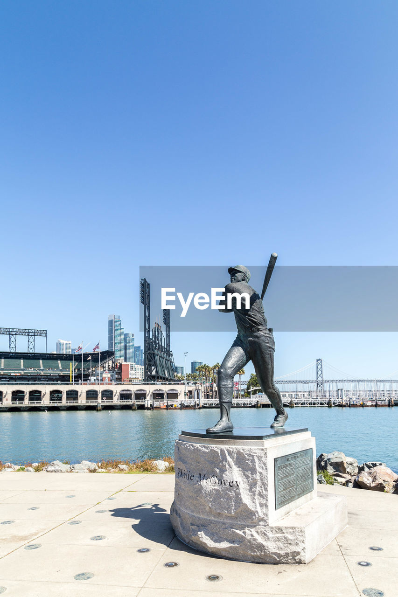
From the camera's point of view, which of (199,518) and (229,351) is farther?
(229,351)

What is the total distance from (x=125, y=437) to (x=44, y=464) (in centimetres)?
2225

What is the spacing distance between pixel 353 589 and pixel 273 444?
1.82 meters

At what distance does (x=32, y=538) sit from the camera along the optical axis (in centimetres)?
639

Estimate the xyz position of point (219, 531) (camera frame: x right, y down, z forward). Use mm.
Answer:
(272, 3012, 5652)

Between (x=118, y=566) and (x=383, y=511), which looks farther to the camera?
(x=383, y=511)

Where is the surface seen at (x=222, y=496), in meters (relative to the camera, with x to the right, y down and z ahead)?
(0.30, 2.58, 5.68)

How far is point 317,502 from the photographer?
267 inches

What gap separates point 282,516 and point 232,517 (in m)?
0.72

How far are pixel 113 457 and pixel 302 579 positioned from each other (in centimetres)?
2115

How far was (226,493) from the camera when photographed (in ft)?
18.5

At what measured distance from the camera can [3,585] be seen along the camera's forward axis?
4.76m

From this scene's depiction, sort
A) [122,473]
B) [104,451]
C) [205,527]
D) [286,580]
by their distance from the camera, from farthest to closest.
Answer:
[104,451]
[122,473]
[205,527]
[286,580]

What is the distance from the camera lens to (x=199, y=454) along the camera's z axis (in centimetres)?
599

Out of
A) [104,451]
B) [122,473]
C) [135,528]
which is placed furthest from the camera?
[104,451]

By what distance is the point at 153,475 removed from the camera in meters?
11.6

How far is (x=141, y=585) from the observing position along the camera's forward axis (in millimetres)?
4723

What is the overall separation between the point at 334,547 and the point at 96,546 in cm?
323

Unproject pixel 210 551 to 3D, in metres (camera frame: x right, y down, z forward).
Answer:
(0.15, 3.29, 5.68)

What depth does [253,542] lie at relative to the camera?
543cm

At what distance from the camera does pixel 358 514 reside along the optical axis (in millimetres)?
7688

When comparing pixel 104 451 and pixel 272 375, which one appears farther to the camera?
pixel 104 451

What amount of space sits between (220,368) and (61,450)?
25070 millimetres
